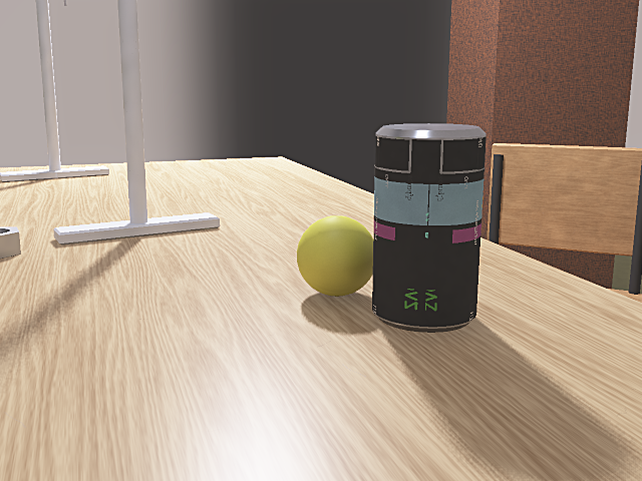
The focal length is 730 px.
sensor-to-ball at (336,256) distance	490 mm
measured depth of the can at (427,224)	431 mm
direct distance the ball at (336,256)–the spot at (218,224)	280 mm
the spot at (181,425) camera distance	328 mm
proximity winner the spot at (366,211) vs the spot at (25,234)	the spot at (25,234)
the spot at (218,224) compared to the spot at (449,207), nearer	the spot at (449,207)
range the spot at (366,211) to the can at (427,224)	406 mm
